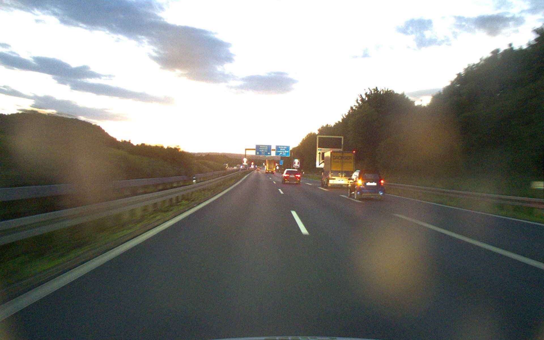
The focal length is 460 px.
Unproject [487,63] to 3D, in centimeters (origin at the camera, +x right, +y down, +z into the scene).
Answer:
(2155, -1013, 4672)

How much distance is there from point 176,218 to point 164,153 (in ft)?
21.9

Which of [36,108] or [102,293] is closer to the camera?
[102,293]

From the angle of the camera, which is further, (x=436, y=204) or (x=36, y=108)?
(x=436, y=204)

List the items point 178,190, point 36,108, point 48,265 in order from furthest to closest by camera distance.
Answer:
point 178,190, point 36,108, point 48,265

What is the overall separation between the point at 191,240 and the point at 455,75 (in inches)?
1960

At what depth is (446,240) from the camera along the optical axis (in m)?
10.2

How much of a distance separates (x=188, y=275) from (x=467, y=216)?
1256cm

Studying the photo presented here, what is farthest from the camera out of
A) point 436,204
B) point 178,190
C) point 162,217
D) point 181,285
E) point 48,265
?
point 436,204

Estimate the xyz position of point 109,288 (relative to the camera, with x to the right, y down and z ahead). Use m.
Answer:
(-2.14, 1.49, 5.88)

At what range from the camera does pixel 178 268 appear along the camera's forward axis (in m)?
7.12

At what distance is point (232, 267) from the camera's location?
7.31 metres

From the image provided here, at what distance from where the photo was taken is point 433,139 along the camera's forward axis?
3936 centimetres

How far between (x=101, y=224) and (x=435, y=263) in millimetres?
8196

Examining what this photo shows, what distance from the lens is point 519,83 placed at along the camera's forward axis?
38324 mm

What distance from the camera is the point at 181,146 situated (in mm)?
21924

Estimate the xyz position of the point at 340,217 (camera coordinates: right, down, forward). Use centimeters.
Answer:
(214, 158, 1518)

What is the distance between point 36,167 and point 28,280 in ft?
8.80

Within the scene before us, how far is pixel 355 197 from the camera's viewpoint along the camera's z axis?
25.1m

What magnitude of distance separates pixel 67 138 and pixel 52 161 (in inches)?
73.6

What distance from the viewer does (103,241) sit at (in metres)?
9.11

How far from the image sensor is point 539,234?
11453mm

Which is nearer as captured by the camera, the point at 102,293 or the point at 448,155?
the point at 102,293
